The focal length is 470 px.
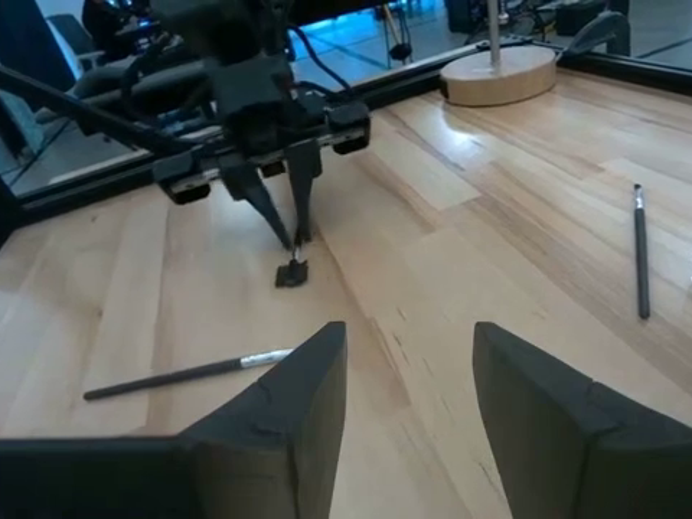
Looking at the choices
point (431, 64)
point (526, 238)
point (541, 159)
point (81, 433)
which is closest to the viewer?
point (81, 433)

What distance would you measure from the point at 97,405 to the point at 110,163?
456 millimetres

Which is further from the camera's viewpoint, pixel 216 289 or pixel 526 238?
pixel 216 289

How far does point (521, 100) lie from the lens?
1.770 feet

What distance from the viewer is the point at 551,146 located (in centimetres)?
42.5

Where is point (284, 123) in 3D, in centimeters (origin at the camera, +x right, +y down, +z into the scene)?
(-4.9, -10.9, 37.9)

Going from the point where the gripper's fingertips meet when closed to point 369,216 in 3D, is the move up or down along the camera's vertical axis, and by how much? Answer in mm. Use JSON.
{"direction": "up", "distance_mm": 55}

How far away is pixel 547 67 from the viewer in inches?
21.21

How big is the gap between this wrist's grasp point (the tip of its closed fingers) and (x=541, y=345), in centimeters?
16.2

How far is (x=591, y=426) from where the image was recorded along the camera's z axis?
0.060 m

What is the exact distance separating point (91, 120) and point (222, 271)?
1.073 ft

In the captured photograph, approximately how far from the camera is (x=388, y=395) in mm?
241

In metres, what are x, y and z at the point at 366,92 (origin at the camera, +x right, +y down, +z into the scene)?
(0.030, -0.231, 0.648)

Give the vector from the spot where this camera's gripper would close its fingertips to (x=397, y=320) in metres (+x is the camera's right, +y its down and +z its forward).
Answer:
(0.016, 0.018, 0.177)

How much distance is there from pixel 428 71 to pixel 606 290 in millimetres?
513

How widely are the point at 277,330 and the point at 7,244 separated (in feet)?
1.414

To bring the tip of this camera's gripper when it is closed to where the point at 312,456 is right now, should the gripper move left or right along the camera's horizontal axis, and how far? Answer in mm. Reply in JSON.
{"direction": "left", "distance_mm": 21}

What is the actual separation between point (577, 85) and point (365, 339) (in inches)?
17.55

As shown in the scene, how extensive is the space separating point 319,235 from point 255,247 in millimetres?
57

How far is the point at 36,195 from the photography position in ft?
2.021

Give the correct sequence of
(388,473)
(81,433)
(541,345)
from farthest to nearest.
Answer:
1. (81,433)
2. (541,345)
3. (388,473)

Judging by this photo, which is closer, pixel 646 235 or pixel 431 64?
pixel 646 235

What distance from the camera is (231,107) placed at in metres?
0.341

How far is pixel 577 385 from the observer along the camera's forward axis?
2.83 inches

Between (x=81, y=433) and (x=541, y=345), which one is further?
(x=81, y=433)

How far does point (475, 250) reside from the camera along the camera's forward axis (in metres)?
0.325

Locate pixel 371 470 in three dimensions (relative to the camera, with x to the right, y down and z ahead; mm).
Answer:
(12, 95, 210)
